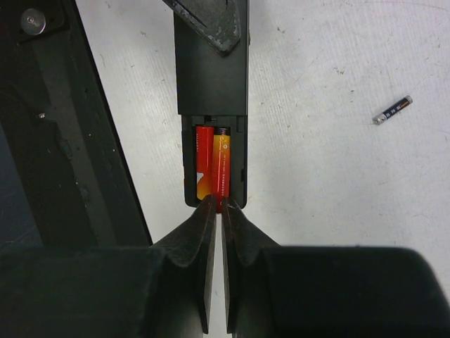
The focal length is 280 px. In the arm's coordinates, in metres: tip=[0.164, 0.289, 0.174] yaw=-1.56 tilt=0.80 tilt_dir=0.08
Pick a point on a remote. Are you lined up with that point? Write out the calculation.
Remote: at (211, 84)
Spot straight below the gripper: (230, 174)
Offset right in the picture ~ -0.004 m
Offset up in the picture ~ 0.063 m
Picture right, in the arm's axes = (cos(yaw), sin(yaw)) = (cos(-1.56), sin(-1.56)) = (0.011, -1.000)
Picture up, in the arm's axes = (-sin(yaw), cos(yaw)) = (1.000, 0.011)
Move = offset right * picture right + offset up * picture up = -0.004 * (0.011, -1.000) + 0.063 * (1.000, 0.011) = (0.063, 0.005) m
Goal = tip + move = (0.164, 0.289) + (0.063, 0.005) = (0.227, 0.294) m
Distance to move = sqrt(0.063**2 + 0.005**2) = 0.063 m
Lined up (within 0.02 m)? 0.063 >= 0.02, so no
